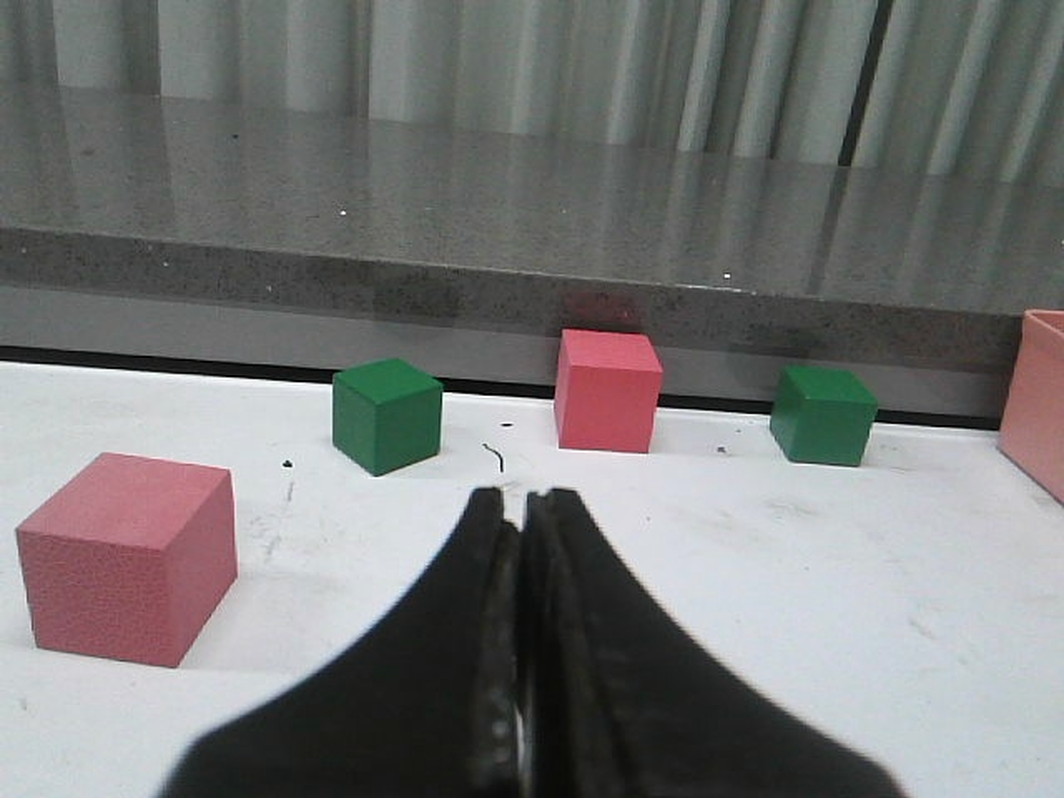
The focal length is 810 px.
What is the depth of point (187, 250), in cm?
54.0
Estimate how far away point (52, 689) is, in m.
0.314
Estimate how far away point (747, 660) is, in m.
0.368
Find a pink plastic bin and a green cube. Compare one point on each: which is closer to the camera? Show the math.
Pink plastic bin: at (1033, 424), depth ≈ 54.9 cm
Green cube: at (386, 403), depth ≈ 46.2 cm
Compare the depths: 46.2 < 54.9
Answer: green cube
